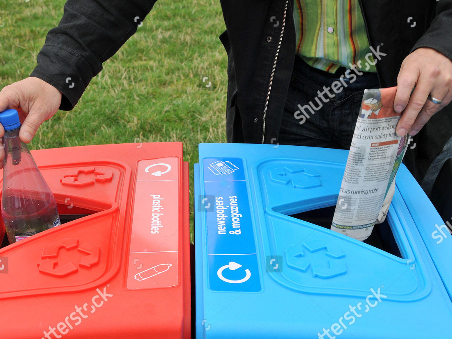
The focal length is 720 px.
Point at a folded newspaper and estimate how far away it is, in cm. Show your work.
Position in the image: (369, 166)
Endpoints: (355, 238), (387, 88)
Span in pixels = √((387 − 355)² + (238 − 88)²) = 153 px
Physical span ≈ 21.9 cm
Depth = focal length × physical span ÷ span in pixels = 720 × 21.9 ÷ 153 = 103.1 cm
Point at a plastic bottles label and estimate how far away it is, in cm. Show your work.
Position in the image: (155, 226)
Endpoints: (150, 287), (160, 158)
Span in pixels = √((160 − 150)² + (287 − 158)²) = 129 px
Physical span ≈ 19.7 cm
Depth = focal length × physical span ÷ span in pixels = 720 × 19.7 ÷ 129 = 110.0 cm
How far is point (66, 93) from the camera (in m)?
1.179
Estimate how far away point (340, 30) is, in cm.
125.7
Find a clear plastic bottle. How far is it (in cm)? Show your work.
Position in the image: (23, 186)
Endpoints: (7, 109), (33, 234)
Span in pixels = √((33 − 7)² + (234 − 109)²) = 128 px
Physical span ≈ 20.4 cm
Depth = focal length × physical span ÷ span in pixels = 720 × 20.4 ÷ 128 = 114.7 cm
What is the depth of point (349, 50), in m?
1.268
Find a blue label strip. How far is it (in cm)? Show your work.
Position in the image: (229, 227)
Endpoints: (222, 158), (236, 291)
Span in pixels = √((236 − 222)² + (291 − 158)²) = 134 px
Physical span ≈ 20.1 cm
Depth = focal length × physical span ÷ span in pixels = 720 × 20.1 ÷ 134 = 108.0 cm
